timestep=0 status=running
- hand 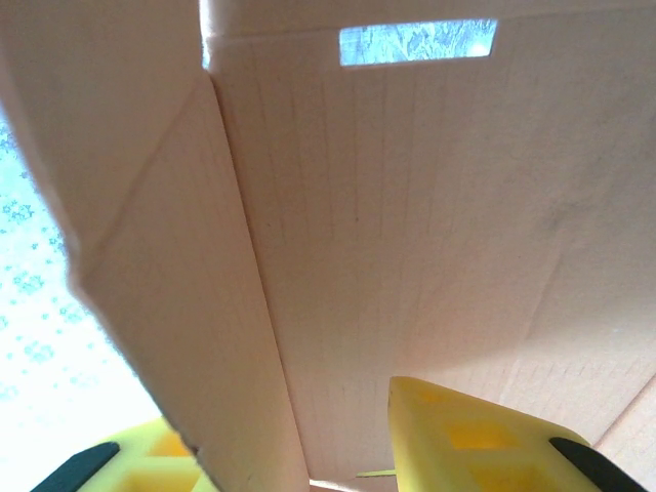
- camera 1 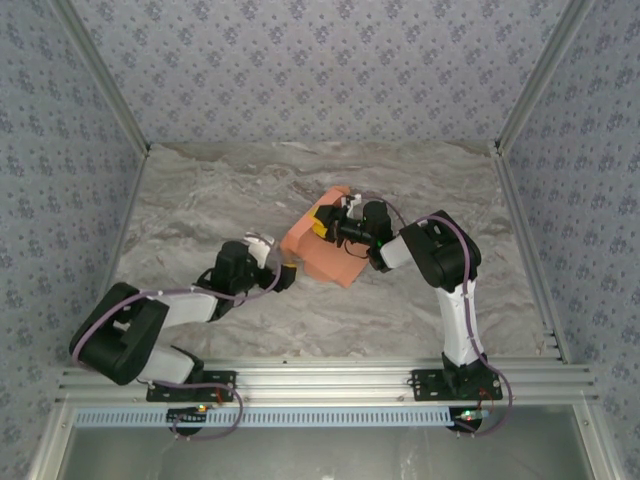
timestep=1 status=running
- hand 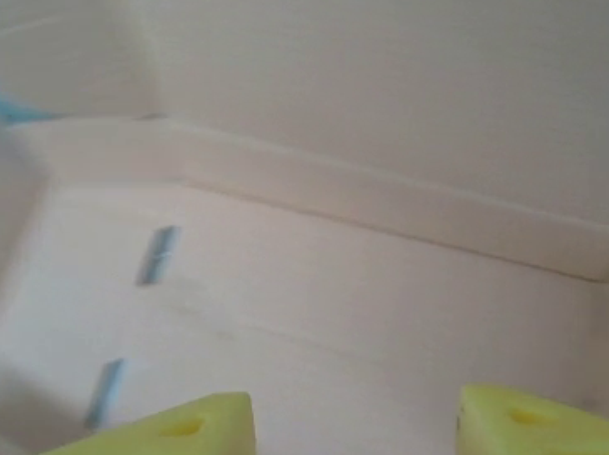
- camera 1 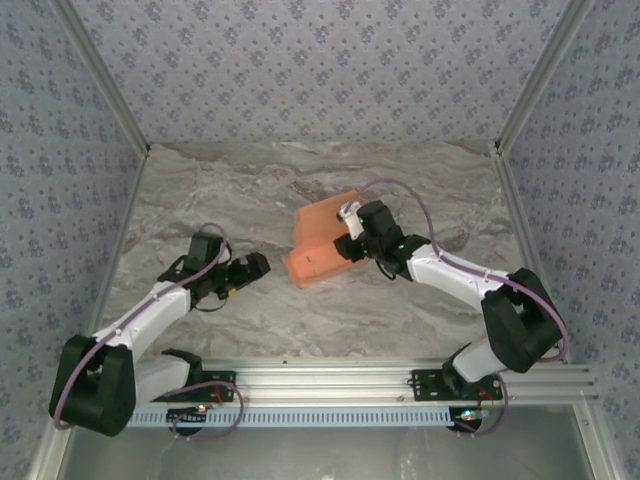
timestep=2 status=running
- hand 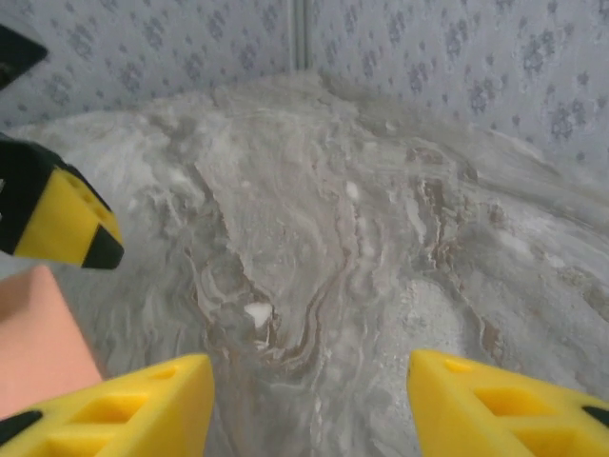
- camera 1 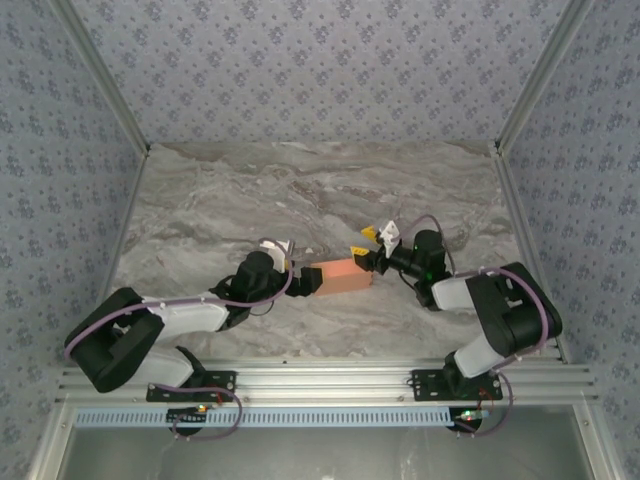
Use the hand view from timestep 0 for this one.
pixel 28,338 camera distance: 65 centimeters
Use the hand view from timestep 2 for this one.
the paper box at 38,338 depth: 12 centimeters
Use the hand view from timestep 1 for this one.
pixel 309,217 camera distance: 22 centimeters
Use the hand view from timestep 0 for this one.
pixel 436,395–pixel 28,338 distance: 77 centimeters
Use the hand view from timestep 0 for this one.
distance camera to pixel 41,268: 64 centimeters
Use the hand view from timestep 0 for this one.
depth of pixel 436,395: 8 centimeters
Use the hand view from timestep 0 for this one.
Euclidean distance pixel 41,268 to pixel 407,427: 75 centimeters
